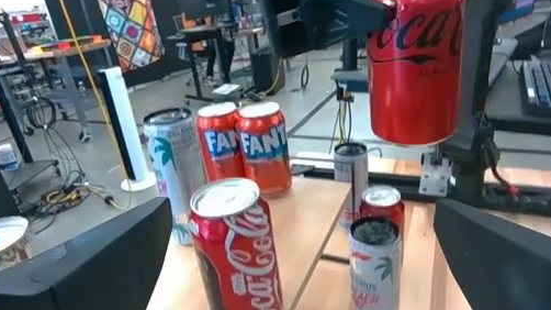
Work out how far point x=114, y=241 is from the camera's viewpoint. ~7.5 centimetres
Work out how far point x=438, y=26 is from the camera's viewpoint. ~22.6 centimetres
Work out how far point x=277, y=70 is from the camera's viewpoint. ~455.1 centimetres
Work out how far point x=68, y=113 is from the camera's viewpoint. ~420.3 centimetres
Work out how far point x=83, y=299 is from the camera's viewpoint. ~6.5 centimetres
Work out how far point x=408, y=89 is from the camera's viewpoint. ~24.8 centimetres
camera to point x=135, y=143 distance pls ~265.7 centimetres
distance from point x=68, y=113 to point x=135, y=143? ~214.4 centimetres
